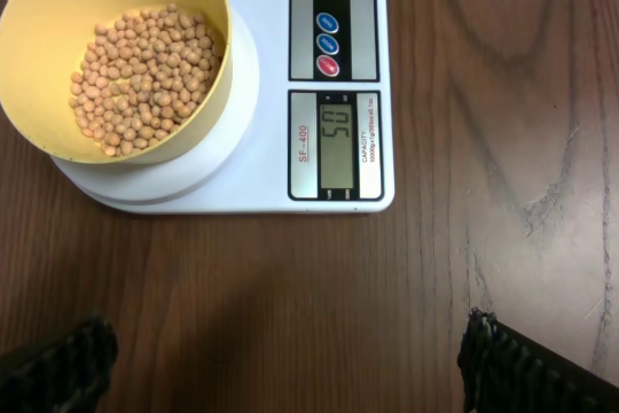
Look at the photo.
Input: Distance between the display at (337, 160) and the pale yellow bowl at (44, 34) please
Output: roughly 171 millimetres
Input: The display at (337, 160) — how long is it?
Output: My estimate is 51 millimetres.
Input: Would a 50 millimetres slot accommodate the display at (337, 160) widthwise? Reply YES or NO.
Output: YES
